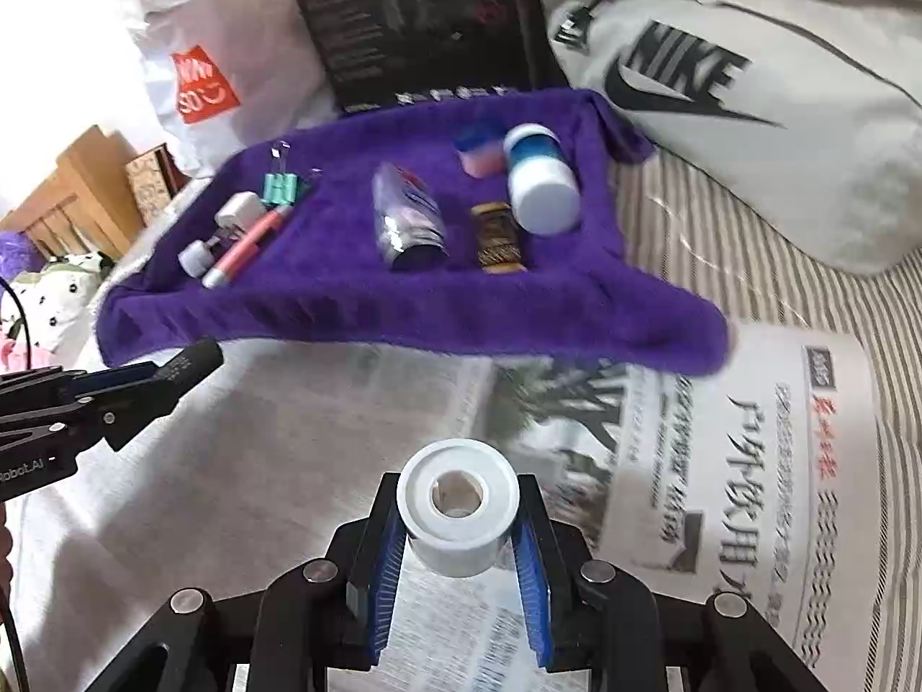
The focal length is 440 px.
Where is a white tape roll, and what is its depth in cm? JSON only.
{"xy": [455, 487], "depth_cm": 10.9}
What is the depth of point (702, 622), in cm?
6.4
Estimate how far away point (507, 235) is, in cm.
21.8
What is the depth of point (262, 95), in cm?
34.2
